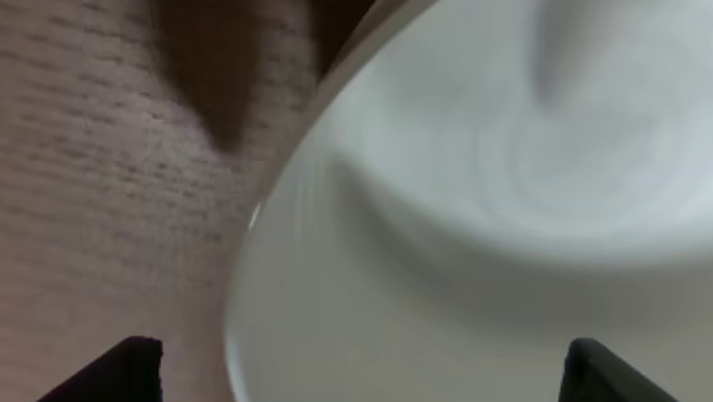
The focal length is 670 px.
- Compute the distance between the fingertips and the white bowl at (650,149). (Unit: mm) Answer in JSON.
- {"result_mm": 67}
